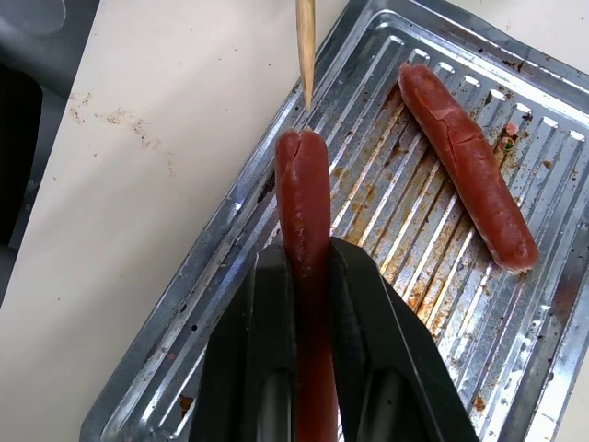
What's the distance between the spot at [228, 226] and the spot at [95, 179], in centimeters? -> about 6.0 centimeters
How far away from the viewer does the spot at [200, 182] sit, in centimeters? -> about 15.1 centimeters
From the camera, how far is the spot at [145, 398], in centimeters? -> about 12.8 centimeters
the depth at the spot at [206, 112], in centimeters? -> about 15.8 centimeters
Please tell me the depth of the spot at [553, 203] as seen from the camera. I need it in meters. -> about 0.156 meters
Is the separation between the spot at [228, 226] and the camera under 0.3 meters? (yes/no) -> yes
